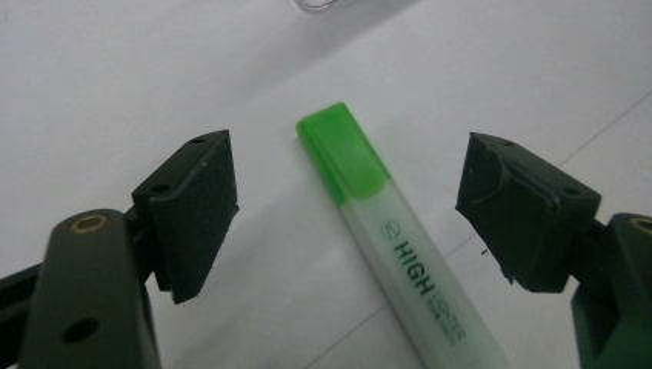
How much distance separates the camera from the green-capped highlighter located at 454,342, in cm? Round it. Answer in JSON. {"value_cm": 11}
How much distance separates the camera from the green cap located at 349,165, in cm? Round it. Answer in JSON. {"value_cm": 13}
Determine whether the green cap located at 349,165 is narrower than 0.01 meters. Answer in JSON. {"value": false}
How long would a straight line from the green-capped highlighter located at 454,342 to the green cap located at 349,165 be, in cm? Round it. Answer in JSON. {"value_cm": 7}
